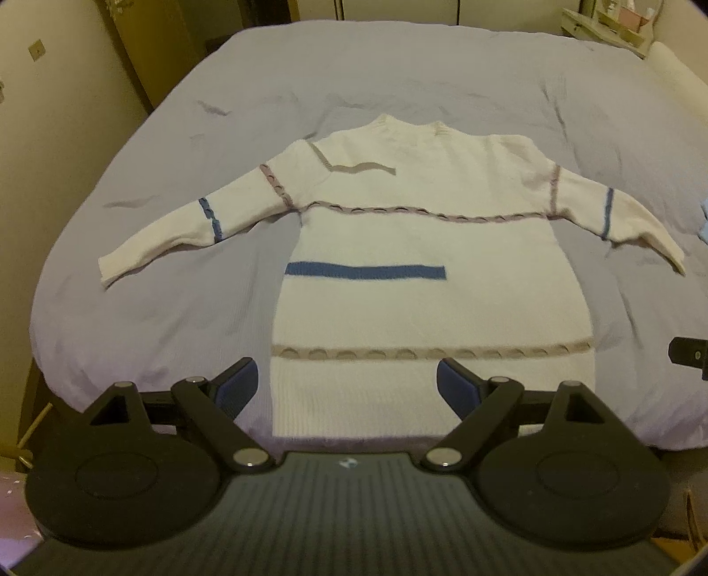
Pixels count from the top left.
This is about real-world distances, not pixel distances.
What distance is there between point [494, 349] and point [379, 196]?
Approx. 30.4 cm.

Determine whether point [469, 242] is positioned at a distance of less than 19 cm from the camera.
No.

How much distance lies between point [316, 36] and point [128, 306], point to point?
Approx. 101.6 cm.

How far is point [316, 36] from me, looking through this camera?
Approx. 88.7 cm.

At what distance from the camera does point [128, 306] appear?
Approx. 44.8 cm.

